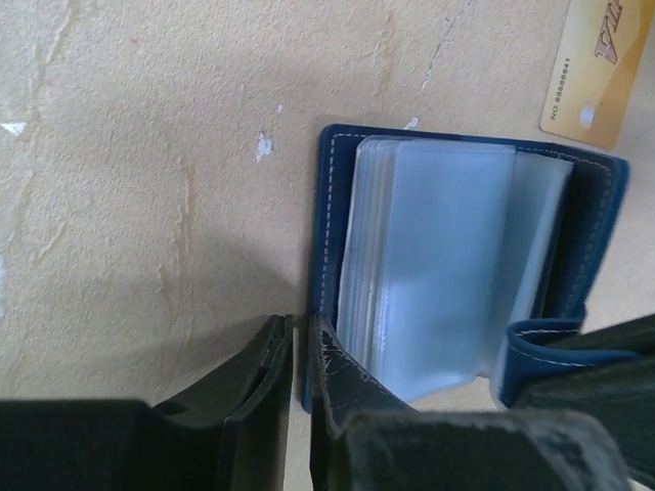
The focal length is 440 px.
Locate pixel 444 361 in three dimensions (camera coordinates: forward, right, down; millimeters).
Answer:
(169, 45, 45)

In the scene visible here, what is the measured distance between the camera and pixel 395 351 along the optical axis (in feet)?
0.515

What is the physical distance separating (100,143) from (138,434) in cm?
10.2

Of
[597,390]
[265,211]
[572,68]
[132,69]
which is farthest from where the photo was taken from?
[572,68]

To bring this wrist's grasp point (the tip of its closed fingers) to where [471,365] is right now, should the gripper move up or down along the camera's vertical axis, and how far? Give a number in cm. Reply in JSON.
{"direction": "down", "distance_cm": 2.2}

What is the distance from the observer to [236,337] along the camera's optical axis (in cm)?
14.7

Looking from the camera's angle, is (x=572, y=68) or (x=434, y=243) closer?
(x=434, y=243)

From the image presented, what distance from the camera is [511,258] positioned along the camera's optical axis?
0.165m

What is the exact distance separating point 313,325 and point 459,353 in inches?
2.83

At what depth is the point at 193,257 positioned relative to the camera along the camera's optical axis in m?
0.134

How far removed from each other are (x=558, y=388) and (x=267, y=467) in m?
0.065

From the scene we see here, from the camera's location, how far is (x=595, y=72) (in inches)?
7.48

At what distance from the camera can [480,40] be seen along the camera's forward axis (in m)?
0.160

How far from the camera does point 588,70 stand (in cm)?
18.8

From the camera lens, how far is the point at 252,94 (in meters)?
0.130

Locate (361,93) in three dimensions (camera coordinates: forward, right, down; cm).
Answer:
(14.5, 1.1, -5.0)

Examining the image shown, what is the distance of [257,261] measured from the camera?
0.143 meters

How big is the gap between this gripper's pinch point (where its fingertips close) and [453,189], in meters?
0.070

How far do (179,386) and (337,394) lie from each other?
0.082 metres

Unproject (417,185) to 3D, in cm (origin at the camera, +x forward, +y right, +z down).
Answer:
(14.6, 2.9, -2.0)

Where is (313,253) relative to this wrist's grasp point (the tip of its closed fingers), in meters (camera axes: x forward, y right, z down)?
(0.002, 0.005, -0.024)

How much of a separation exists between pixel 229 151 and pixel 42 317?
2.74 inches

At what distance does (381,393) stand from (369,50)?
109mm

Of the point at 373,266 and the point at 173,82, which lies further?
the point at 373,266

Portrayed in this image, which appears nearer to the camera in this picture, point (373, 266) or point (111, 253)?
point (111, 253)

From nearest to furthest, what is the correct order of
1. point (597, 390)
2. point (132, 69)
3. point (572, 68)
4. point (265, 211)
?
1. point (597, 390)
2. point (132, 69)
3. point (265, 211)
4. point (572, 68)

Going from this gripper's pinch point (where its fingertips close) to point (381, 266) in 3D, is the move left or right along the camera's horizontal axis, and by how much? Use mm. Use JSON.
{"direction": "right", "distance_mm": 27}
